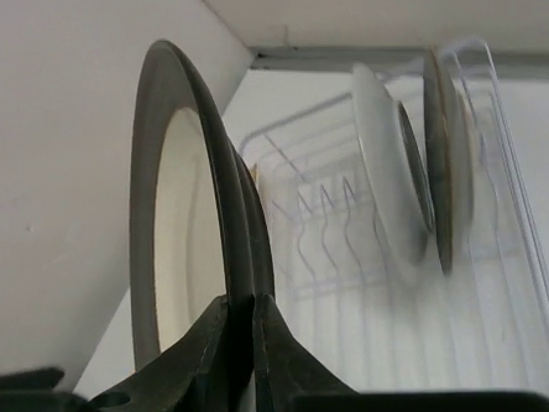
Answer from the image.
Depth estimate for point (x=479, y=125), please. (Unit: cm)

Close to 59.4 cm.

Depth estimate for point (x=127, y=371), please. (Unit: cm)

Close to 72.0 cm.

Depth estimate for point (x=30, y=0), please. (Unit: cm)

Close to 65.7 cm.

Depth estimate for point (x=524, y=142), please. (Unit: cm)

Close to 55.3 cm.

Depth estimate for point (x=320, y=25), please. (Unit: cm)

Close to 75.8 cm.

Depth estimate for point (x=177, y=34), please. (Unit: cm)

Close to 82.0 cm.

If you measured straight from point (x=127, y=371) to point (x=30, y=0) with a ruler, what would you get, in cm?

I'd say 53.8 cm.

